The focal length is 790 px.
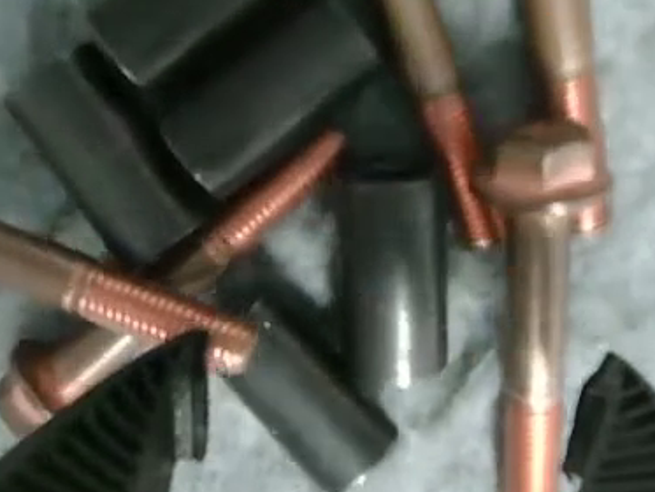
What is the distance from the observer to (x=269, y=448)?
0.150 metres

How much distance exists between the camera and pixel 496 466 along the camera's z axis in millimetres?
151

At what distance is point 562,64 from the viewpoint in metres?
0.129

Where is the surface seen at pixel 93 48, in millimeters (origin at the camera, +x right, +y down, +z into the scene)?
(-37, -31, 122)

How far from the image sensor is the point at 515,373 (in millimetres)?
138

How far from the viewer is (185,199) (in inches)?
5.07

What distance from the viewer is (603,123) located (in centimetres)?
13.6

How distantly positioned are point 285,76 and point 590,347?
0.239 feet

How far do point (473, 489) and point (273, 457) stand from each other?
3.8 cm

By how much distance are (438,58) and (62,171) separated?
6.3 centimetres

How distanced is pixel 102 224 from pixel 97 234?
0.037 feet

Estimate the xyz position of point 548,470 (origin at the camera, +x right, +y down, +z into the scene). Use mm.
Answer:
(38, 39, 144)

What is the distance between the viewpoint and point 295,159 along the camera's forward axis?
0.434 feet

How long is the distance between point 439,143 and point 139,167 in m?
0.049

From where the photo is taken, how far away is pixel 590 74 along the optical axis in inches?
5.12

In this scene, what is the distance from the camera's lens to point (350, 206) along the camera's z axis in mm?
129

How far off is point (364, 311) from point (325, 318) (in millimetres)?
13

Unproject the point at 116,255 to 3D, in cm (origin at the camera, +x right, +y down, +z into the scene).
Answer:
(-3.5, 0.2, 13.0)

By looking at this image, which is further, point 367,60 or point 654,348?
point 654,348
